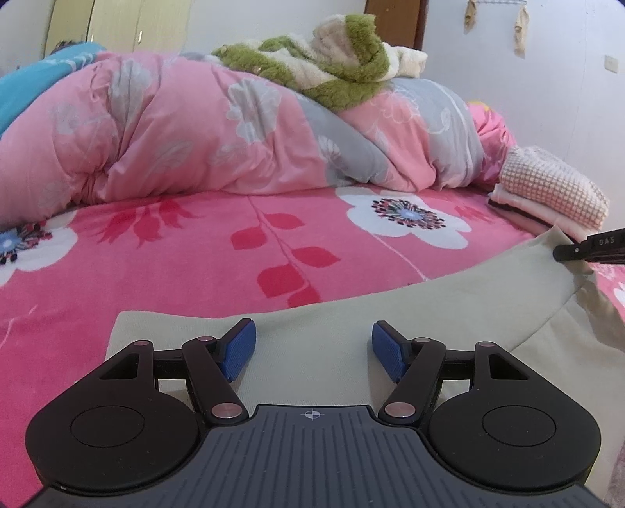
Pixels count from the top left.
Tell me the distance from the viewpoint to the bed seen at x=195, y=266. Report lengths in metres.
0.261 meters
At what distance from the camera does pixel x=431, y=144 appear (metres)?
0.526 meters
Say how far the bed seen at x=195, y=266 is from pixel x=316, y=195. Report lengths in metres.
0.262 meters
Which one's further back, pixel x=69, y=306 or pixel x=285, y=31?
pixel x=285, y=31
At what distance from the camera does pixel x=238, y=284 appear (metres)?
0.249 meters
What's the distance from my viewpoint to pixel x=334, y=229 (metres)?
0.383 meters
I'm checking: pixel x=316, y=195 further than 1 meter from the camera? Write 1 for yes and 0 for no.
0
